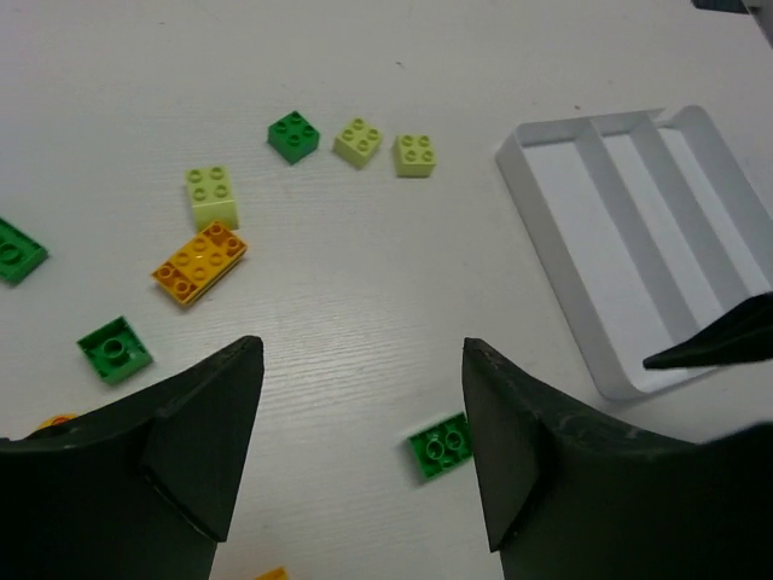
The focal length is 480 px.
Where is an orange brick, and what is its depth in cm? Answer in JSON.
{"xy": [199, 262], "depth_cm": 34.0}
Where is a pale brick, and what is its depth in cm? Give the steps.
Location: (213, 196)
Opposite edges: (188, 203), (234, 196)
Apparent size = √((234 − 188)² + (203 − 196)²) = 47 px
Actual size ≈ 3.4 cm
Distance = focal length × actual size / apparent size = 480 × 3.4 / 47 = 34.7 cm
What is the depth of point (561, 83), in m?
0.533
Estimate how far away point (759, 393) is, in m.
0.447
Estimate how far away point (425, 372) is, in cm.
37.3
